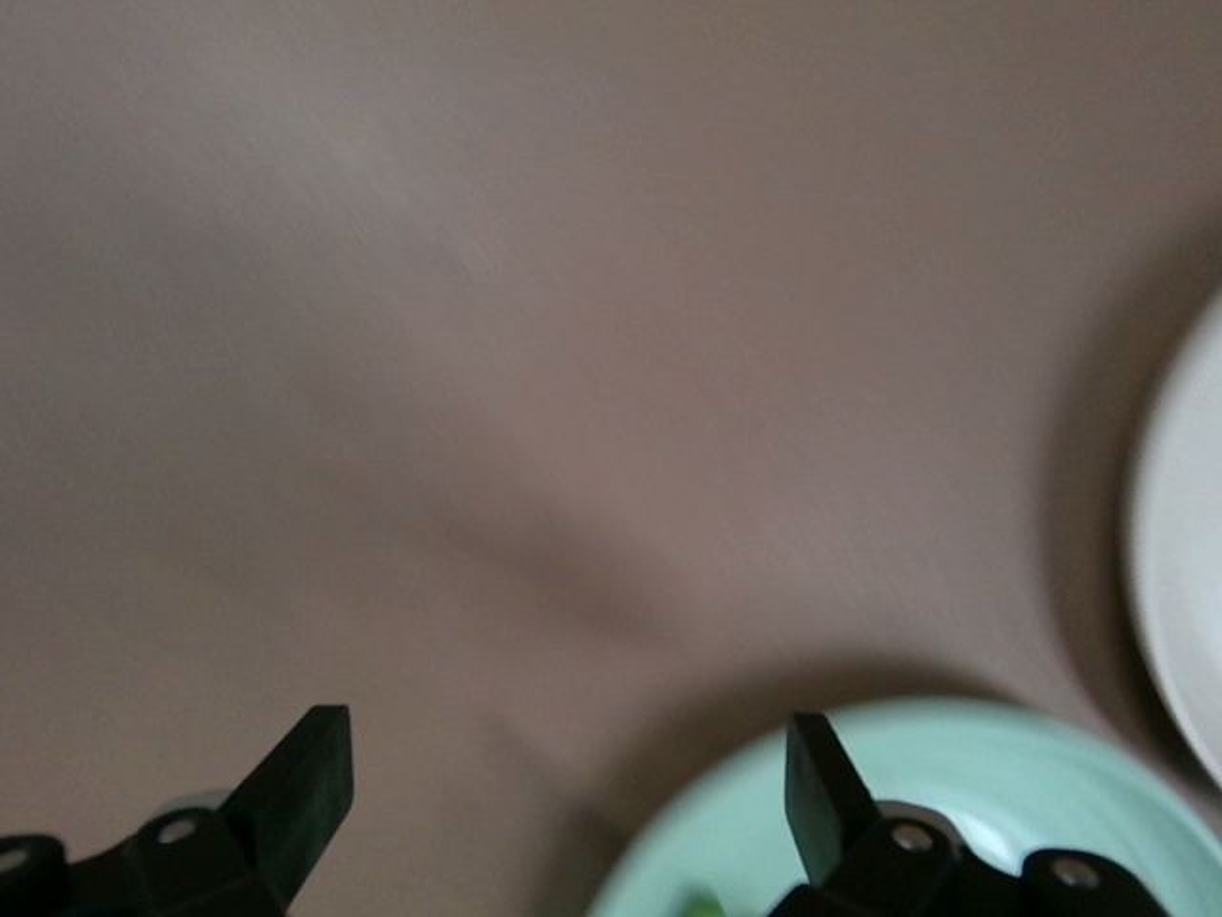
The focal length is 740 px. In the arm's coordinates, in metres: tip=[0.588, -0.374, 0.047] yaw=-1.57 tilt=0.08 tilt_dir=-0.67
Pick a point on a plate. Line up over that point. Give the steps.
Plate: at (1024, 784)
Where the gripper would land: (573, 676)
Offset right in the picture ≈ 0.130 m
Offset up in the picture ≈ -0.032 m
Picture right, in the arm's axes = (cos(yaw), sin(yaw)) = (cos(-1.57), sin(-1.57)) = (0.001, -1.000)
Picture up, in the arm's axes = (-sin(yaw), cos(yaw)) = (1.000, 0.001)
Move = offset right × picture right + offset up × picture up = 0.130 × (0.001, -1.000) + (-0.032) × (1.000, 0.001) = (-0.032, -0.130) m
Goal = tip + move = (0.588, -0.374) + (-0.032, -0.130) = (0.556, -0.504) m
Length of the move = √((-0.032)² + (-0.130)²) = 0.134 m
Lined up before the move (within 0.02 m)? 0.134 ≥ 0.02, so no
